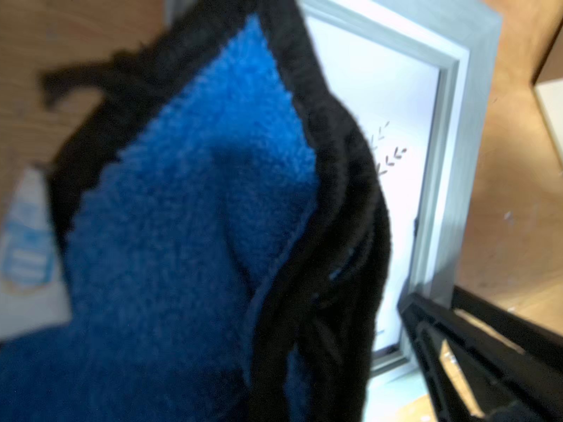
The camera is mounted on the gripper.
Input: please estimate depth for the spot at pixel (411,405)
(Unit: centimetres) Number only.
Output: 16.3
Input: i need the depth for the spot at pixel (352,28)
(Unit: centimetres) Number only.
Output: 9.3
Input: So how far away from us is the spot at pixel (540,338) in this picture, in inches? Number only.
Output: 4.5
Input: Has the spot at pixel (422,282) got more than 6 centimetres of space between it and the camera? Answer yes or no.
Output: yes
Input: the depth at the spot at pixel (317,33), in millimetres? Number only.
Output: 89
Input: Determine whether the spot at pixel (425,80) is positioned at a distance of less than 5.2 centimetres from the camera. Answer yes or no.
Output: no
